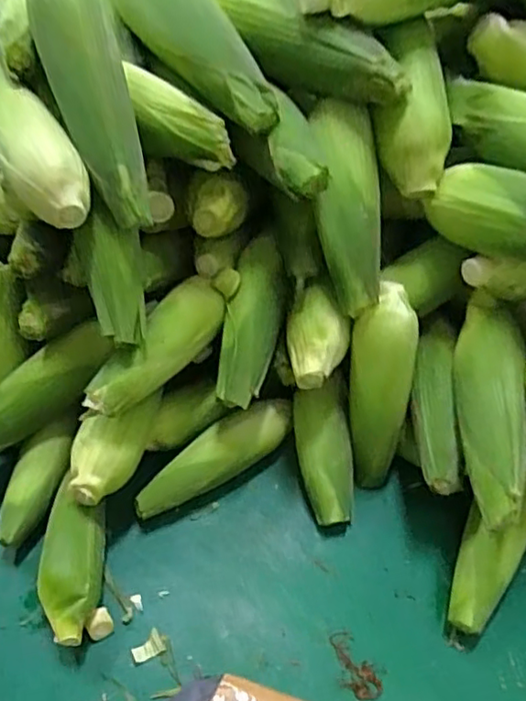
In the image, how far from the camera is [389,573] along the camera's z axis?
63.5 centimetres

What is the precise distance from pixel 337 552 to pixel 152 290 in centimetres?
34.8

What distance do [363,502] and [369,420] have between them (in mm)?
102

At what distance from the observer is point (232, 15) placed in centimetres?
65.6

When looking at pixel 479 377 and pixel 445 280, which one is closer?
pixel 479 377

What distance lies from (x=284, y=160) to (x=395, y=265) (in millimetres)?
176

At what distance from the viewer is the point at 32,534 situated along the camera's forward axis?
0.62 metres

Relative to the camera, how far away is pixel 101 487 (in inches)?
23.22

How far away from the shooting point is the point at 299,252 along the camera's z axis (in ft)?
2.25

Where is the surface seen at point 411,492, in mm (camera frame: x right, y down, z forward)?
(174, 172, 703)

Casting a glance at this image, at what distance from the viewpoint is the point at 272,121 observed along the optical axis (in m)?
0.62

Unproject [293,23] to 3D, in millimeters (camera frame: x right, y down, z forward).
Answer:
(23, -274, 641)

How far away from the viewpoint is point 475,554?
601mm

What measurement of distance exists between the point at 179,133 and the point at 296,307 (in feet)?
0.64

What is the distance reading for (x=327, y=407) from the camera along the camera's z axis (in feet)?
2.24

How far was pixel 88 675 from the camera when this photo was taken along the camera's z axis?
1.753ft

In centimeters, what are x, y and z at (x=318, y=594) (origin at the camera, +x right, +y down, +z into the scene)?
(6.1, 26.5, 61.6)

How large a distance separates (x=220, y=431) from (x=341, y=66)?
355 millimetres

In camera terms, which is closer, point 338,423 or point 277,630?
point 277,630

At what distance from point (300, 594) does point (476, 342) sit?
0.31 m
